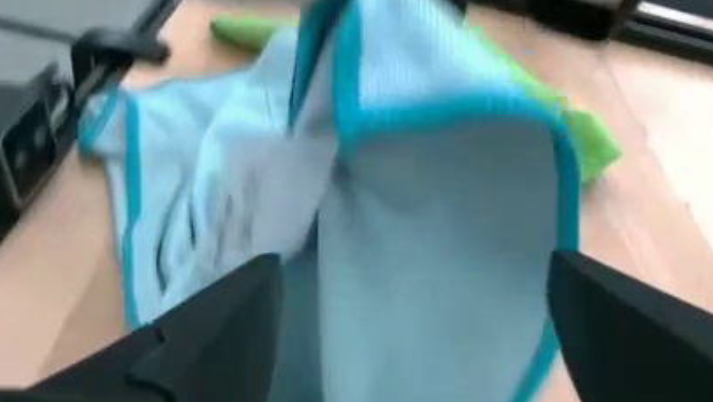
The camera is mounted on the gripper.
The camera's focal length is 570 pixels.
viewer distance to the spot at (589, 20): 8.3 inches
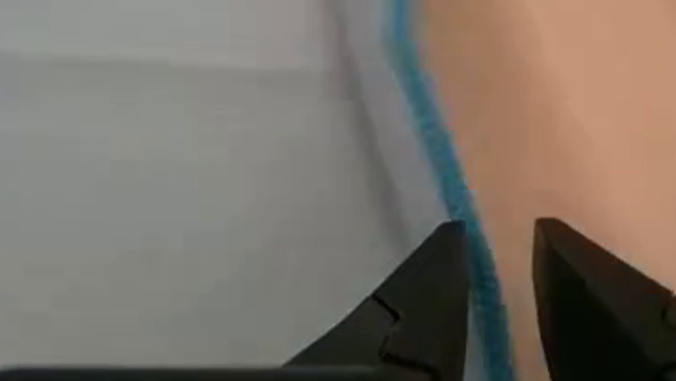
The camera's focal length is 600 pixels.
viewer distance to the spot at (595, 223): 5.2 inches
